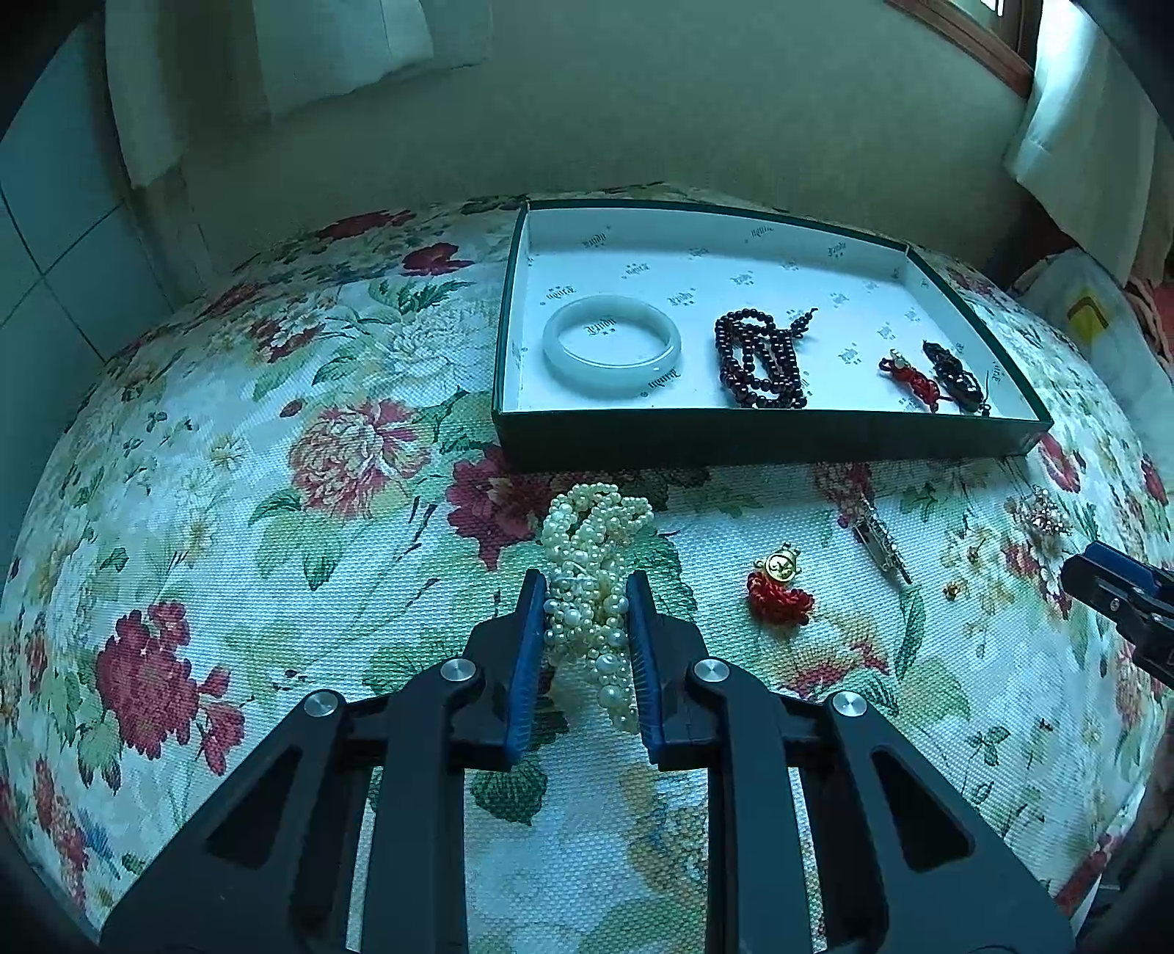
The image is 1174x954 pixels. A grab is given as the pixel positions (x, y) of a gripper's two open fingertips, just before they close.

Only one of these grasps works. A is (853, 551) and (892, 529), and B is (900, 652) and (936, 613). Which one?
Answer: A

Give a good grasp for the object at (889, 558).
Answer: [[856, 560], [896, 533]]

